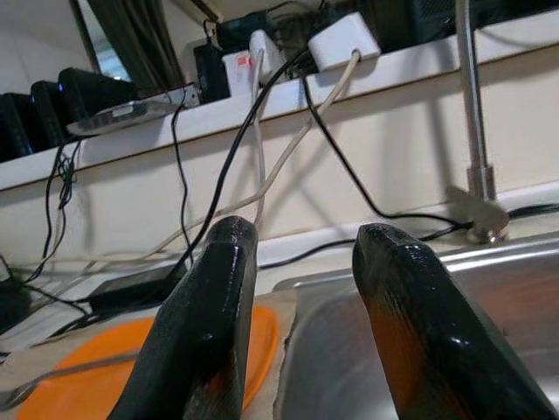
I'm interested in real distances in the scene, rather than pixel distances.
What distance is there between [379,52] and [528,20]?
0.534ft

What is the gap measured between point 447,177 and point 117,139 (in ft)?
1.485

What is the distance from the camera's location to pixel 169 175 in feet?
1.666

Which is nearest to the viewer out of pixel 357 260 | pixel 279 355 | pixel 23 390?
pixel 357 260

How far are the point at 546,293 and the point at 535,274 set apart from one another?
24 mm

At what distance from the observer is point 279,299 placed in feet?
1.225

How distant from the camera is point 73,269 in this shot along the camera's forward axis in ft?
1.819

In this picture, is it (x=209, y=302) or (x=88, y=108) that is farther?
(x=88, y=108)

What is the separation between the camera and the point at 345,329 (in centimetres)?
37.7

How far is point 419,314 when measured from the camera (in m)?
0.062

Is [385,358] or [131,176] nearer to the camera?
[385,358]

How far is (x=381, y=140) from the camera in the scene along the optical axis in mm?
463

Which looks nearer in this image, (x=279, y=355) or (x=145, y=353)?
(x=145, y=353)

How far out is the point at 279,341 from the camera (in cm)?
29.5

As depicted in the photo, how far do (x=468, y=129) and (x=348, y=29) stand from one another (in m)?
0.177

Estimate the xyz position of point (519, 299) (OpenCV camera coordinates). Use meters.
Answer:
(0.263, 0.105, 0.382)

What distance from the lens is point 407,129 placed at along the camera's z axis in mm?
456

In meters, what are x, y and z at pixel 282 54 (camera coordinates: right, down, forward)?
(0.002, -0.206, 0.479)

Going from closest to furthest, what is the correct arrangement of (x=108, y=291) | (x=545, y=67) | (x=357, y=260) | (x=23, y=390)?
(x=357, y=260)
(x=23, y=390)
(x=545, y=67)
(x=108, y=291)

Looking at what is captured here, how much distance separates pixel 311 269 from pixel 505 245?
0.227 metres

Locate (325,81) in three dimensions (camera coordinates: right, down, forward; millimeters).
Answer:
(53, -146, 416)

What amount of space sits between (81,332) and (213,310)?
45.3cm

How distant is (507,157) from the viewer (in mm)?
449
